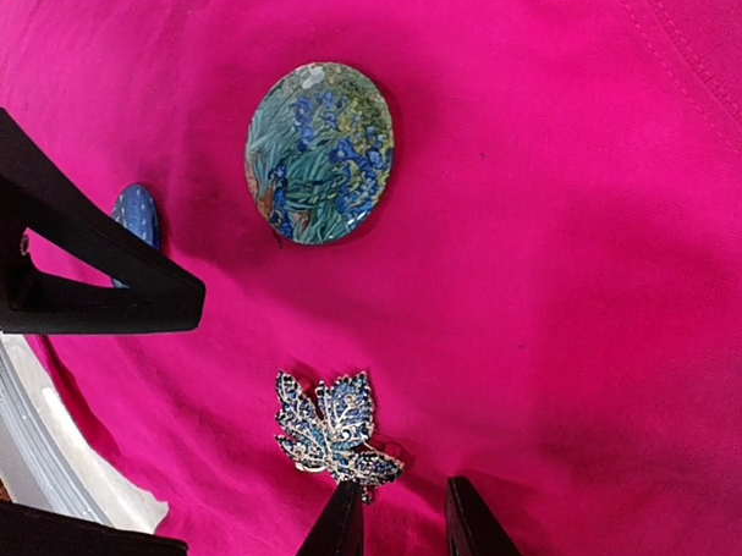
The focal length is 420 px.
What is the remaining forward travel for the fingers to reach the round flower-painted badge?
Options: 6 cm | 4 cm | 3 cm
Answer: 3 cm
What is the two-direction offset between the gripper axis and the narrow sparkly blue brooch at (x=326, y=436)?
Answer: left by 2 cm, then up by 1 cm
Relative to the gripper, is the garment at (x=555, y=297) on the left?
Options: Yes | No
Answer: No
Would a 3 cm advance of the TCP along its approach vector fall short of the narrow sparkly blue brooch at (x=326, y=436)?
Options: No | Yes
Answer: No
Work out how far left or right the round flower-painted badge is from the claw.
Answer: left by 2 cm
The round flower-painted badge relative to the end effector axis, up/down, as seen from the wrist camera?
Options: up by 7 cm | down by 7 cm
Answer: up by 7 cm
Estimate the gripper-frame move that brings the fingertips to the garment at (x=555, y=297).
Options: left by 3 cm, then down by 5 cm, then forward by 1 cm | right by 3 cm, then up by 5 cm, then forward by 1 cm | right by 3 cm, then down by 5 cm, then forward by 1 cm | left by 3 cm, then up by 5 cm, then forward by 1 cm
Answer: right by 3 cm, then up by 5 cm, then forward by 1 cm
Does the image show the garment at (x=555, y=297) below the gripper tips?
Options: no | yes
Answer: no
